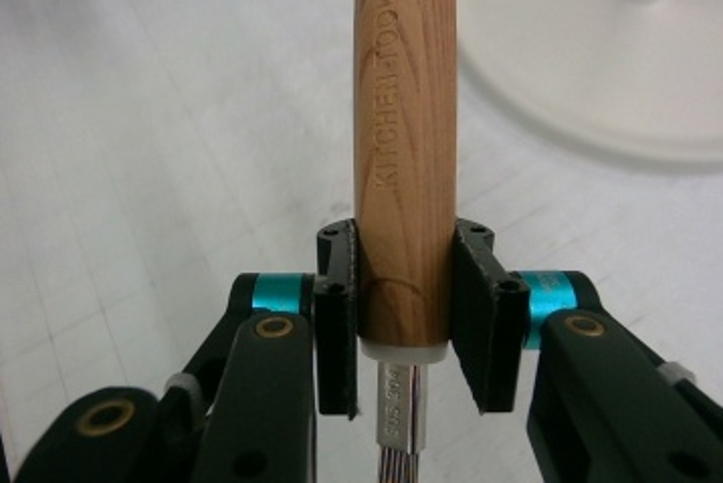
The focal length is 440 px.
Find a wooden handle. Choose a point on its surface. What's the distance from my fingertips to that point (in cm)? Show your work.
Where the fingertips would meet: pixel (389, 265), depth ≈ 11.2 cm
Wooden handle: pixel (404, 25), depth ≈ 9.0 cm
Ahead = object depth − fingertip depth = 9.0 − 11.2 = -2.2 cm
Right of the fingertips ≈ 0.2 cm
Down from the fingertips ≈ -5.1 cm
Distance = √(ahead² + right² + down²) = √((-2.2)² + 0.2² + (-5.1)²) = 5.6 cm
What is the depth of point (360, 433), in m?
0.159
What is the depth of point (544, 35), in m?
0.212
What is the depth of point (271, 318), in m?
0.071
